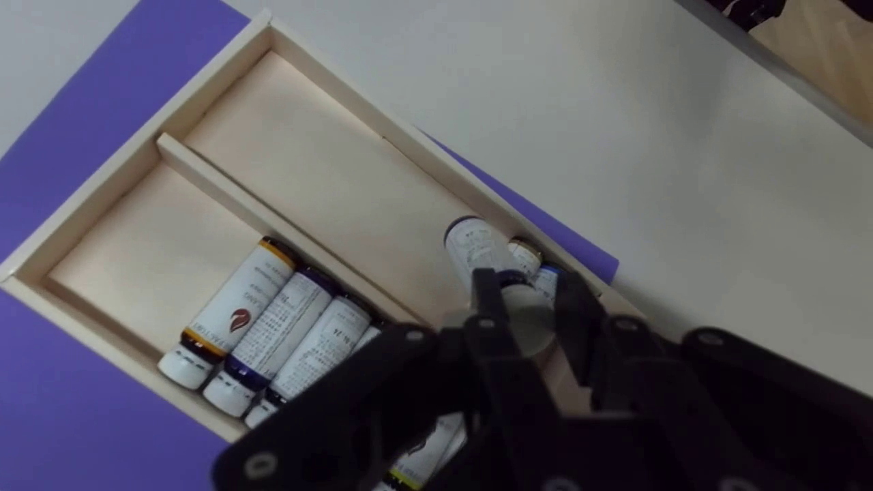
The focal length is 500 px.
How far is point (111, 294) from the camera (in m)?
0.24
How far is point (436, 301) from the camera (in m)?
0.30
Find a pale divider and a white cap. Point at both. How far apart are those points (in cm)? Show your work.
Pale divider: at (183, 161), depth ≈ 24.1 cm
White cap: at (186, 369), depth ≈ 23.0 cm
Offset in the image plane ≈ 9.8 cm
Depth offset = 24.1 − 23.0 = 1.1 cm
Total distance = √(offset in the image plane² + depth offset²) = √(9.8² + 1.1²) = 9.9 cm
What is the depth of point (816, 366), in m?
0.39
